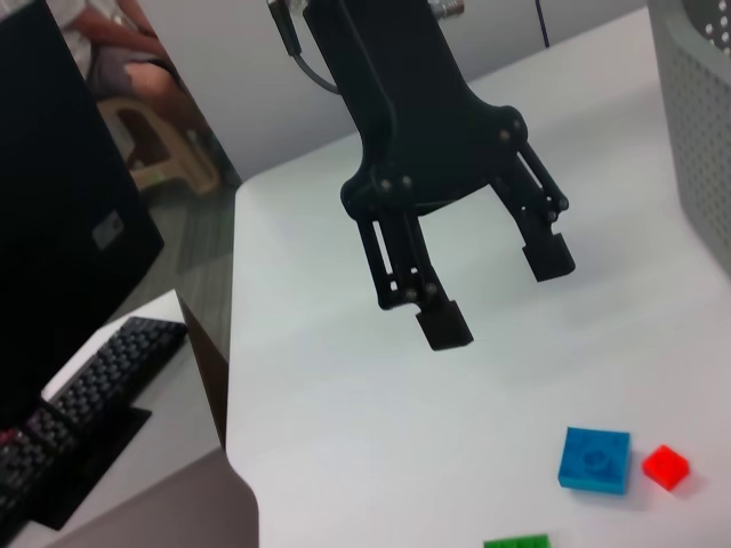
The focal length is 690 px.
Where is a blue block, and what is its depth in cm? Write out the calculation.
Position in the image: (594, 460)
Opposite edges: (562, 456), (630, 464)
Size in the image = √((630 - 562)² + (464 - 456)²) = 68 px
True size ≈ 3.3 cm
Distance from the camera = focal length × true size / size in the image = 690 × 3.3 / 68 = 33.5 cm
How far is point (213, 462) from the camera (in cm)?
77.4
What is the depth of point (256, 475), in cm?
44.4
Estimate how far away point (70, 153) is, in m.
0.803
